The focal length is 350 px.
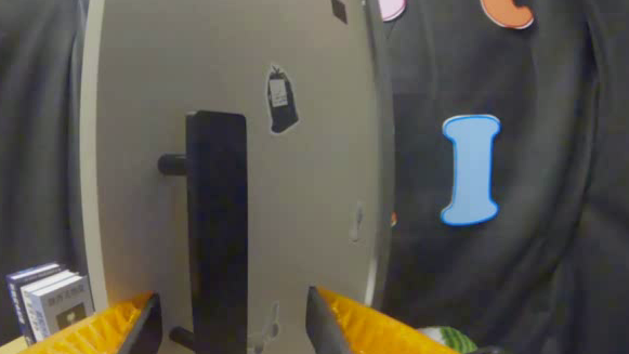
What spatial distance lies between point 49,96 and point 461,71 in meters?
1.234

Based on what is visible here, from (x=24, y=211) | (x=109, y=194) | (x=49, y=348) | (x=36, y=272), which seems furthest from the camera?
(x=24, y=211)

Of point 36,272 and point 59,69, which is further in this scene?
point 59,69

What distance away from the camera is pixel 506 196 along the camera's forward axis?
2.727ft

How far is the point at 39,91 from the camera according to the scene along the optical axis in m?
0.843

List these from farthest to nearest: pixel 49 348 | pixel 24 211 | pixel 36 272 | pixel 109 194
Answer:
1. pixel 24 211
2. pixel 36 272
3. pixel 109 194
4. pixel 49 348

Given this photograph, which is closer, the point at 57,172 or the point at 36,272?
the point at 36,272

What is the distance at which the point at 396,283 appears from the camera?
93.4 centimetres

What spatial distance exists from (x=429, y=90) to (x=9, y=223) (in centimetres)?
122.2

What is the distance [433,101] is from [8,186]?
1194 mm

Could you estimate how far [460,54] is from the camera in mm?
808

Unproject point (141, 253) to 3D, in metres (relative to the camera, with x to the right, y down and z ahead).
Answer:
(-0.076, 0.041, 0.142)

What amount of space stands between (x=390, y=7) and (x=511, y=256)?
2.683ft

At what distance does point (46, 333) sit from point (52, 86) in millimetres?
895

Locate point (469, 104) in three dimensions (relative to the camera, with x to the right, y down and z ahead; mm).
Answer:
(400, -198, 825)

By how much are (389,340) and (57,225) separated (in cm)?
116.7

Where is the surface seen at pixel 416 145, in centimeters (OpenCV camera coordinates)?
(26.1, -8.7, 87.4)

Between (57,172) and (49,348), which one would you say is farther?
(57,172)

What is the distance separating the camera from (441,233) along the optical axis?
88.7 centimetres

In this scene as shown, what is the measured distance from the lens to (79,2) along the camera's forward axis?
0.961m

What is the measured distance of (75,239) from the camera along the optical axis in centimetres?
98.5

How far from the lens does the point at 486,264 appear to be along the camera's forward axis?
0.863m

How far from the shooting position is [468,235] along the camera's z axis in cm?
86.9
